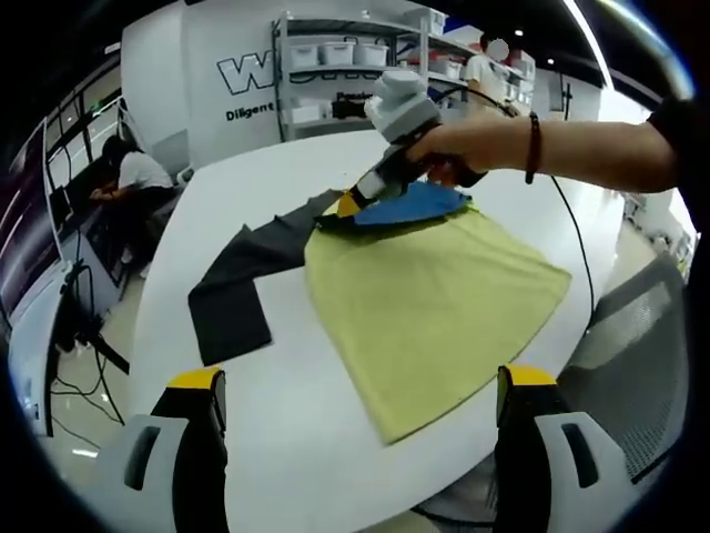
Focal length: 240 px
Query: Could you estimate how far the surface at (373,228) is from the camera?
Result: 14.5 inches
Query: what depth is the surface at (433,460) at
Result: 5.3 inches
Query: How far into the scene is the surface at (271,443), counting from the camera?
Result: 5.8 inches
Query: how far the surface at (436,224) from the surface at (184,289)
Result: 16.3 inches
